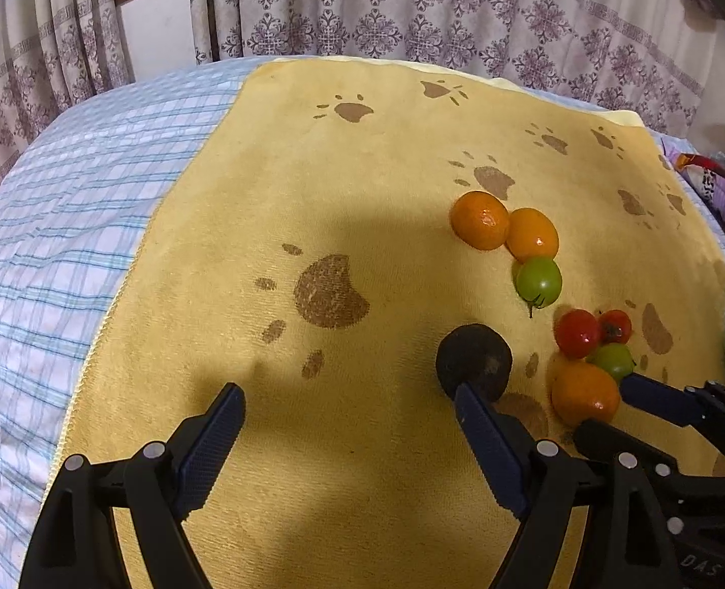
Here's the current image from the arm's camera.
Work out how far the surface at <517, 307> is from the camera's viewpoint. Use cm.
16.5 centimeters
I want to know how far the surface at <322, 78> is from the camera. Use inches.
12.2 inches
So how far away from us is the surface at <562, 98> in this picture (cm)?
39.0 centimeters
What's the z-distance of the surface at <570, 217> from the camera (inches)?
8.5 inches
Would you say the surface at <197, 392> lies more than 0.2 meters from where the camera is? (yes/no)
no
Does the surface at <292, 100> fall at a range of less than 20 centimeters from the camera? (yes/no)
no
